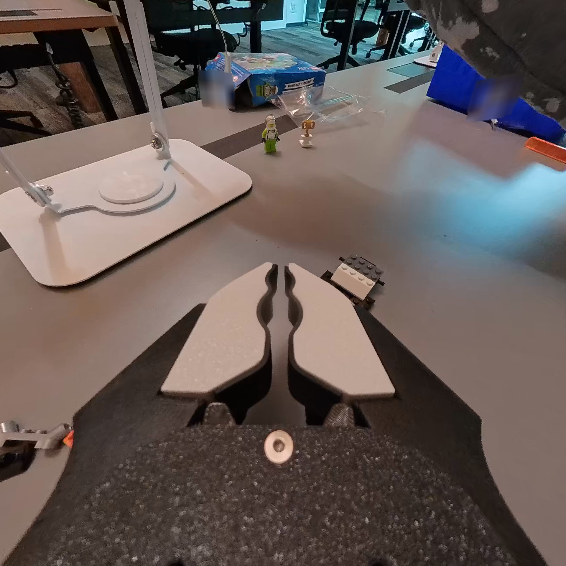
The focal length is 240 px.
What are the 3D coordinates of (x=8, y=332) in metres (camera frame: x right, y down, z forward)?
(-0.190, 0.035, 0.164)

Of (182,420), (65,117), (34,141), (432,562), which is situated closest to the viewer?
(432,562)

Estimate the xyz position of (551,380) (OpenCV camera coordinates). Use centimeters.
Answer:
(19.3, 7.0, 17.0)

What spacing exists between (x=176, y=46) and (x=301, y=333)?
258.2 cm

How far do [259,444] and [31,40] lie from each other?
180.4cm

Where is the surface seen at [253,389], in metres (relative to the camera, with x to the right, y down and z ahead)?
(-0.009, 0.032, 0.071)

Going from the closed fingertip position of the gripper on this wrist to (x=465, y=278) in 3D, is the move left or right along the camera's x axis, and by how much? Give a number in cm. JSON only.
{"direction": "right", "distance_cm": 17.3}

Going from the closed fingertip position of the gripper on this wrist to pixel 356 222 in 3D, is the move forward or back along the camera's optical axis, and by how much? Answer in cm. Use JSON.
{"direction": "forward", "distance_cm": 11.7}

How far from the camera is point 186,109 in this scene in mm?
407

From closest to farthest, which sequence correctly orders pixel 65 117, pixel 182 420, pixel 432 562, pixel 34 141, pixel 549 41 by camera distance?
pixel 432 562 → pixel 182 420 → pixel 549 41 → pixel 34 141 → pixel 65 117

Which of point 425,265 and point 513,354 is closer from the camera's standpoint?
point 513,354

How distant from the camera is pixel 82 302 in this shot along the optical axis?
7.17 inches

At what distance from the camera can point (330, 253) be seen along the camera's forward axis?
0.231 metres

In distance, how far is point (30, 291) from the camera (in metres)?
0.184

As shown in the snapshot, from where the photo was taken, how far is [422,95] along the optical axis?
568mm

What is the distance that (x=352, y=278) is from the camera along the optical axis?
0.197 m

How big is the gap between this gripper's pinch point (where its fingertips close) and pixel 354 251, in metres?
0.118

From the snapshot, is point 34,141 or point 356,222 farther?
point 34,141

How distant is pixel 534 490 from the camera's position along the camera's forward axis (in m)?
0.133

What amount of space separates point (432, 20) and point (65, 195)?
36.7 cm

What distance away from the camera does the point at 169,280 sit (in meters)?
0.200

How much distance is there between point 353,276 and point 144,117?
41.9 centimetres

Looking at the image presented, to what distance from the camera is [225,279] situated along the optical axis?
204 mm

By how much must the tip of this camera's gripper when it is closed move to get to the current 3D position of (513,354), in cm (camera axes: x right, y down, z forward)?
(17.7, 6.4, 3.7)

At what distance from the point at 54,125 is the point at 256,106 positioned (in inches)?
90.45

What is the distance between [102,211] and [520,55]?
374 millimetres

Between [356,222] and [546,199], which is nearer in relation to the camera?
[356,222]
